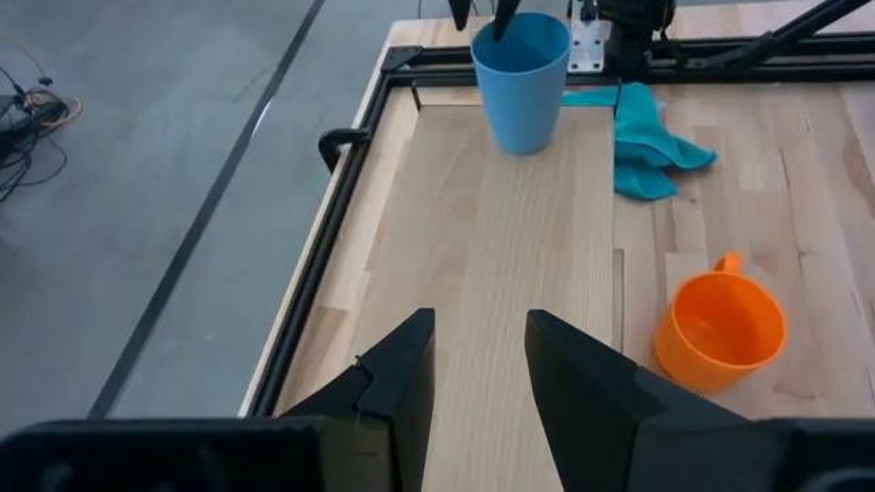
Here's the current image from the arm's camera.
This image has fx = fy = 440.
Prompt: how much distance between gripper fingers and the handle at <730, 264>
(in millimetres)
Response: 384 millimetres

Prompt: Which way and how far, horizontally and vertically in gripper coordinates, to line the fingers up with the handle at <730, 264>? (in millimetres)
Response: right 252 millimetres, down 92 millimetres

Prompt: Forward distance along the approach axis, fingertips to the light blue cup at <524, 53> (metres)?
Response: 0.323 metres

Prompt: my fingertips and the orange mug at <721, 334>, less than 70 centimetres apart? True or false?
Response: true

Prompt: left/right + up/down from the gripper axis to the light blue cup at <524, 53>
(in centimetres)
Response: right 6.1 centimetres, up 8.6 centimetres

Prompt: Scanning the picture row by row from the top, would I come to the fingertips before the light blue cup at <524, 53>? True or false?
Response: false

